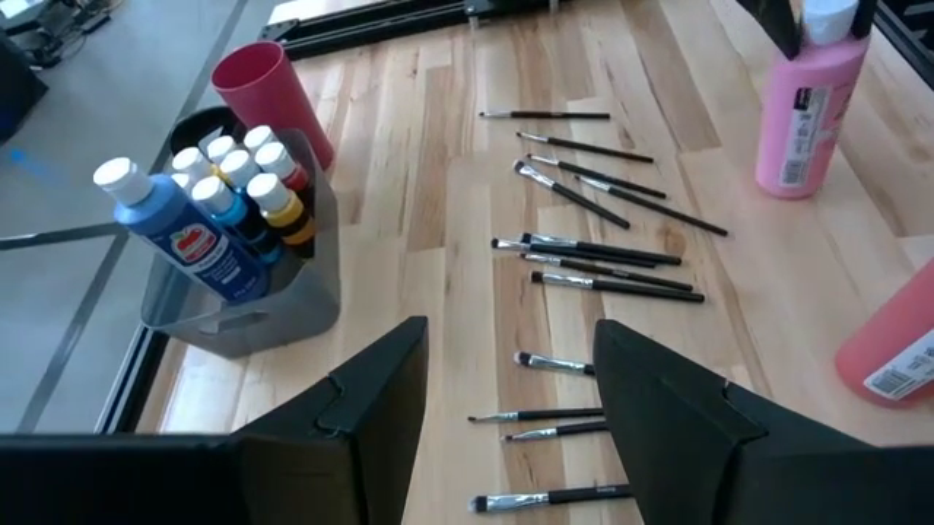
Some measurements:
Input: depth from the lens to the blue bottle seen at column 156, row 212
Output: approx. 34.4 cm
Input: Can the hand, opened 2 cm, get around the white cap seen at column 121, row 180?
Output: nope
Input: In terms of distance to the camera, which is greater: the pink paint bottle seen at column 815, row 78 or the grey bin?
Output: the grey bin
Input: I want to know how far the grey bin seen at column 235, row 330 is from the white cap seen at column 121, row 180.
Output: approx. 13.5 cm
